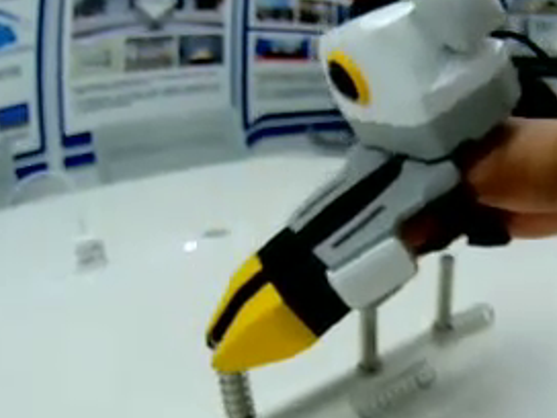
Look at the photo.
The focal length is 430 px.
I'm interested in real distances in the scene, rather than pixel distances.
> How far off is pixel (207, 64) from pixel (494, 179)?
225.6 cm
> What distance separates pixel (267, 343) from the camera?
17.4 cm
> Let me know the depth of pixel (361, 230).
16.8 cm
> Given pixel (355, 287) and pixel (207, 64), return the one closer to the camera.
Pixel (355, 287)
